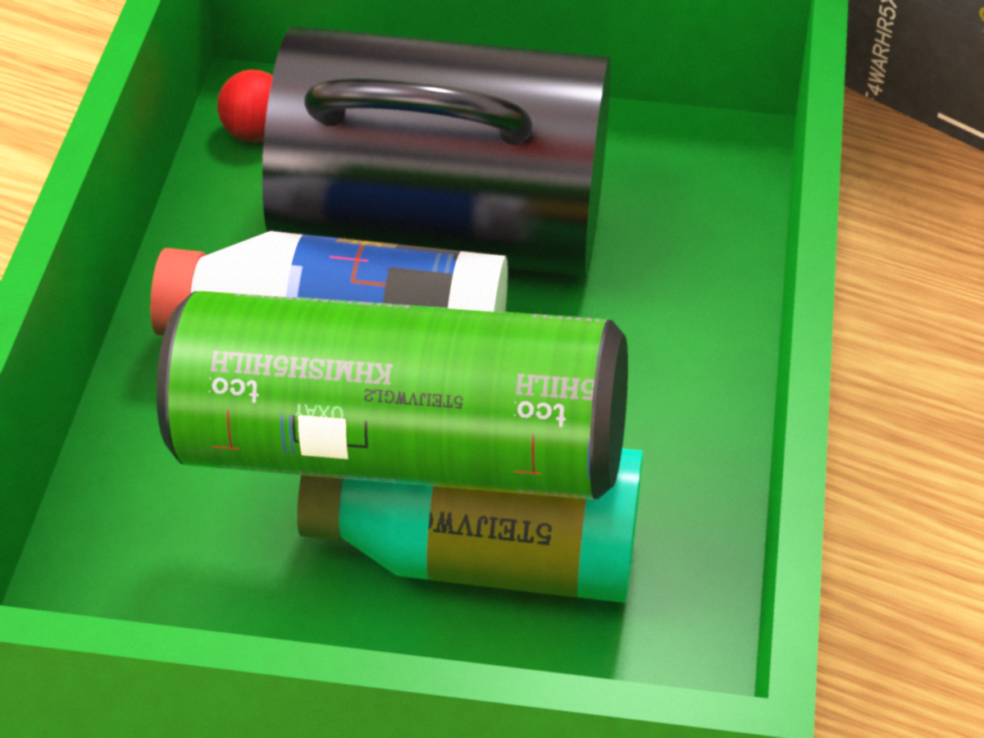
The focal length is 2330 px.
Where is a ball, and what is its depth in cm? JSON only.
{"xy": [245, 105], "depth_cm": 88.4}
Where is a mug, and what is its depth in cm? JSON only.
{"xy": [438, 145], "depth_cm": 79.8}
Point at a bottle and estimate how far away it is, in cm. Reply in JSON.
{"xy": [485, 532], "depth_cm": 70.7}
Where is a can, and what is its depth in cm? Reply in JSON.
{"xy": [394, 393], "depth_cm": 66.8}
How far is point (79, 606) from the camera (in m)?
0.73
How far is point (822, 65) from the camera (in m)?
0.82
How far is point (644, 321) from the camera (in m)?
0.83
